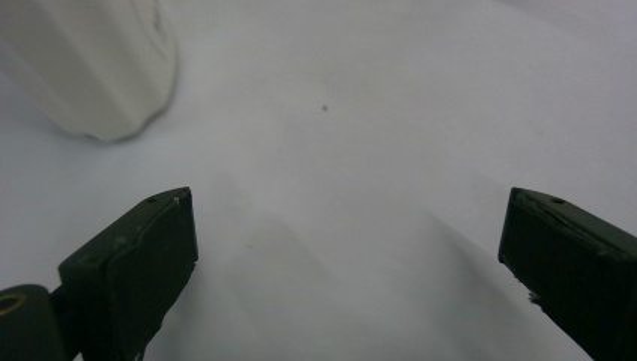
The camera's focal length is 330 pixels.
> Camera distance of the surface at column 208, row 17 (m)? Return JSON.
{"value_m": 0.168}
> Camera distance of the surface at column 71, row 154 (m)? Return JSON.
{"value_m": 0.130}
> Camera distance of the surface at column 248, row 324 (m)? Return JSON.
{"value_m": 0.100}
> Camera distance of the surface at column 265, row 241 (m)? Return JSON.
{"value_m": 0.112}
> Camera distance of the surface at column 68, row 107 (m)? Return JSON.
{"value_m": 0.114}
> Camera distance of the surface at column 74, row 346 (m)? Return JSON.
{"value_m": 0.056}
